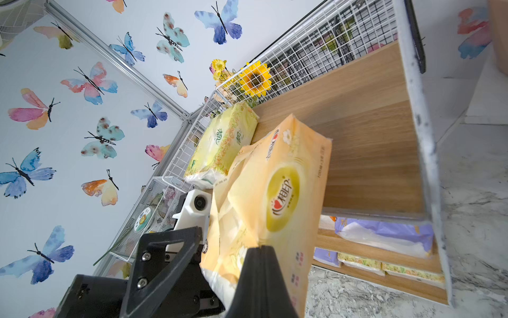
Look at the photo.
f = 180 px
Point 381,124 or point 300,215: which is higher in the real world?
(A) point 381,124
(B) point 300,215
(B) point 300,215
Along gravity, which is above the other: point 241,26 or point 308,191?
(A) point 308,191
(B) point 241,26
(B) point 241,26
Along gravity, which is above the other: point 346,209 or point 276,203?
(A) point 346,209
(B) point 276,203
(B) point 276,203
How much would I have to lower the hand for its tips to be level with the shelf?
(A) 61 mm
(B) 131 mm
(A) 61 mm
